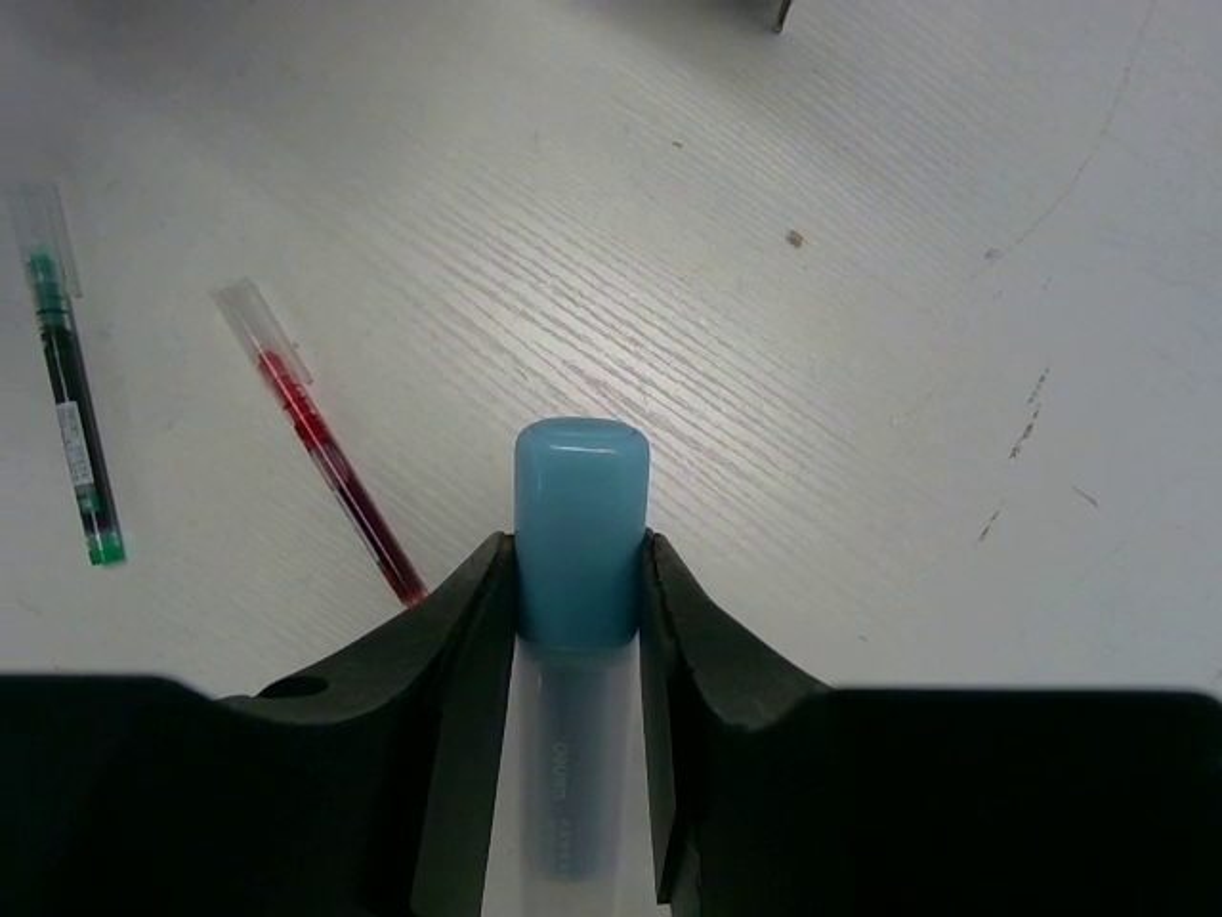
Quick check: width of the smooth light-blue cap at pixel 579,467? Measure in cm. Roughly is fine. 2 cm.
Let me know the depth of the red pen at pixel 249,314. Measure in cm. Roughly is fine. 27 cm.
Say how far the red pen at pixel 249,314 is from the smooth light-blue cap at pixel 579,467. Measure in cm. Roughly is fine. 20 cm.
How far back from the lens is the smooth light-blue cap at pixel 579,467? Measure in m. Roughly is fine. 0.13 m.
